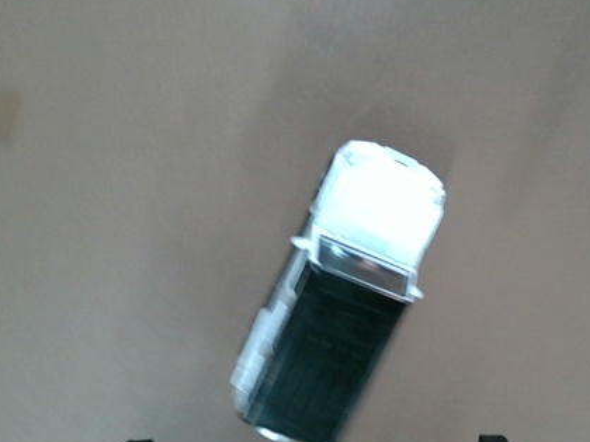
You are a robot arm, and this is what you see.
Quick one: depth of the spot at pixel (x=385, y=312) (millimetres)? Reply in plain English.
211 mm, roughly.
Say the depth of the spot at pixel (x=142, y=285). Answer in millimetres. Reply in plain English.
That's 255 mm.
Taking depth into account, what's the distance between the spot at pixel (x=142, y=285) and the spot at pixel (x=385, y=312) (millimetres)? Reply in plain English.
That's roughly 113 mm.
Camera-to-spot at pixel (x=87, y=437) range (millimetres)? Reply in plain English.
It's 268 mm away.
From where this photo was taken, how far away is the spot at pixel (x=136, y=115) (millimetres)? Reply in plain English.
240 mm or so.
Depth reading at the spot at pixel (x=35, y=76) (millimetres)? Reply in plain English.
Approximately 237 mm.
